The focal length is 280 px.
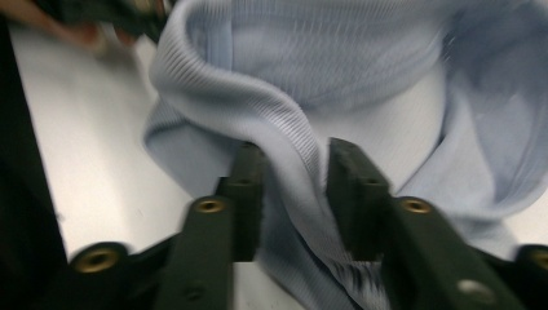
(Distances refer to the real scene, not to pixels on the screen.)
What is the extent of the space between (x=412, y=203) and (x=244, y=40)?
9.5cm

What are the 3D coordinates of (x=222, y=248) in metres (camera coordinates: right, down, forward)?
(-0.010, 0.019, 0.057)

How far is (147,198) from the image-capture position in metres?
0.125

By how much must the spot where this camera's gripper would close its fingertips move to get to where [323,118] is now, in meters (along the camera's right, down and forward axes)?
(0.019, -0.027, 0.046)

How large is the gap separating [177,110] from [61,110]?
0.238ft

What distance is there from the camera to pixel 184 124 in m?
0.130

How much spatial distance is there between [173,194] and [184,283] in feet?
0.275

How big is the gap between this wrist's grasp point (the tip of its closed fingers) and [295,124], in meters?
0.019

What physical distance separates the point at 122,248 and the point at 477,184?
179mm

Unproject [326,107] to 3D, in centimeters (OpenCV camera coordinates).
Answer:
(2.9, -2.6, 15.7)

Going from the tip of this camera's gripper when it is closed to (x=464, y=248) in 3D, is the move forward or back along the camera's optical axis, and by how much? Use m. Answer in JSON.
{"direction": "back", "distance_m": 0.057}

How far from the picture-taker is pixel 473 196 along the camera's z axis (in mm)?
152

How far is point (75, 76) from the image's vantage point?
153mm

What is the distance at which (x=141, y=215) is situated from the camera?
0.120 metres

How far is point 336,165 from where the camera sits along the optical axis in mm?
92

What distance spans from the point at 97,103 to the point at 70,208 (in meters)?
0.058

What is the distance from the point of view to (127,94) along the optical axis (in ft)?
0.501

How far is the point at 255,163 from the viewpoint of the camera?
90 mm

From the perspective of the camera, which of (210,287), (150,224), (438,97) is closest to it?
(210,287)

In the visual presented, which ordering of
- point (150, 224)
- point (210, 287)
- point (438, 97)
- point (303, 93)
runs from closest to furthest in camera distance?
point (210, 287), point (150, 224), point (303, 93), point (438, 97)

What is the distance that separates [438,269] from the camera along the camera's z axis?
0.165ft

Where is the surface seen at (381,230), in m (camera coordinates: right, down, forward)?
(0.029, 0.020, 0.075)

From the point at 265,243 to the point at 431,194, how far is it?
0.095 meters

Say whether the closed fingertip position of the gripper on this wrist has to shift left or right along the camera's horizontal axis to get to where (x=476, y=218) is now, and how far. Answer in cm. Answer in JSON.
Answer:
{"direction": "right", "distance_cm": 9.3}

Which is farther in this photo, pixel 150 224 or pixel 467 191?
pixel 467 191

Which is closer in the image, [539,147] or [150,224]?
[150,224]

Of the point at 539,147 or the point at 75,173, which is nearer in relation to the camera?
the point at 75,173
